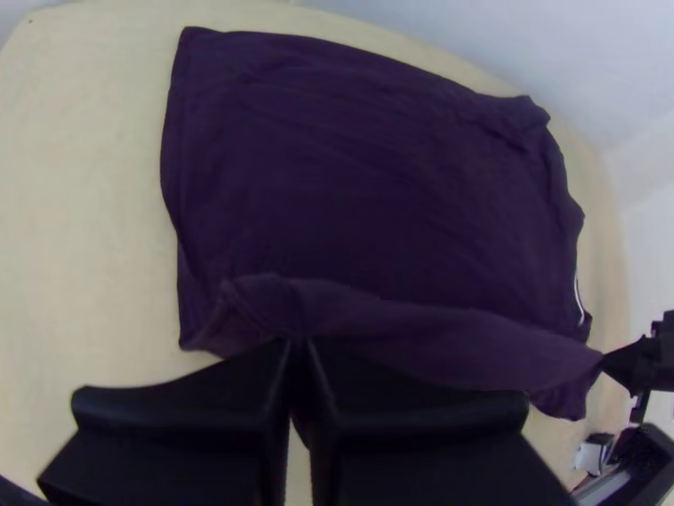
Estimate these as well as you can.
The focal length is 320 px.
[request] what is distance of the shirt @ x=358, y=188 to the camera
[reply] The camera is 28.8 cm from the shirt @ x=358, y=188.
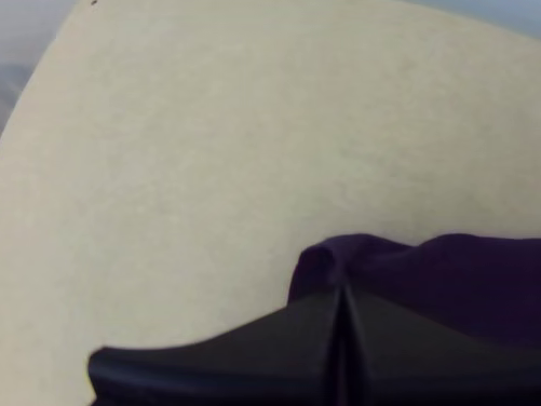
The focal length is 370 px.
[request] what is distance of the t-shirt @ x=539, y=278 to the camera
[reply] The camera is 15.9 cm from the t-shirt @ x=539, y=278.
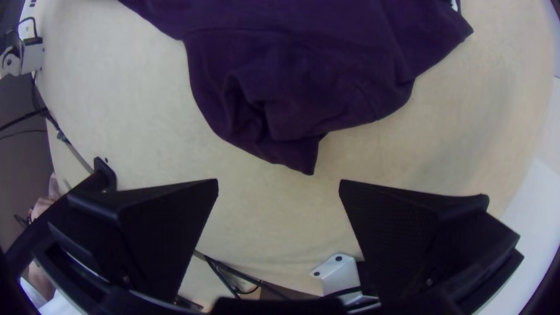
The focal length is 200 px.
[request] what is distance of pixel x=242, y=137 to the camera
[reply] The camera is 14.5 cm from pixel x=242, y=137.
